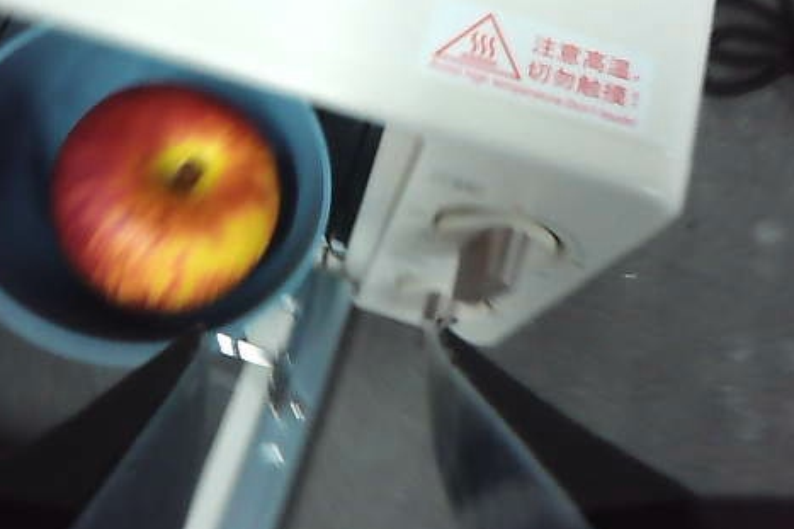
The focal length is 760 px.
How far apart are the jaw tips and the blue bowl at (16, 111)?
17.1 cm.
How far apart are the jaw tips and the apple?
10.9 cm.
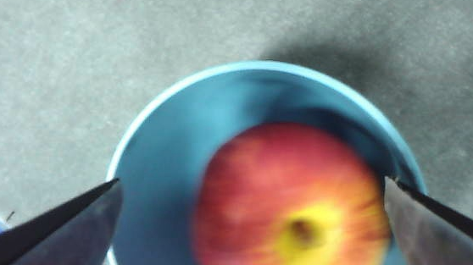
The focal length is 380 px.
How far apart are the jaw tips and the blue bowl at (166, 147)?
5.4 cm.
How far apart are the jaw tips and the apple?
1.5 cm.
